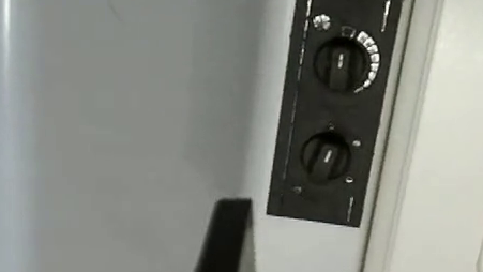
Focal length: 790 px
Before I do anything, I need to know how wide the round dark knob at 341,59 is. Roughly 2.7 cm.
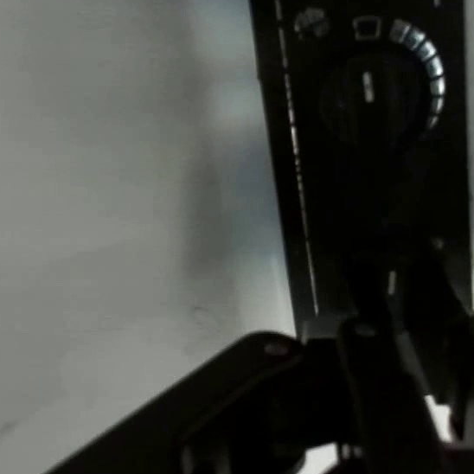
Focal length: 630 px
Before I do anything, I need to know how wide the round knob at 371,94 is. Roughly 2.4 cm.
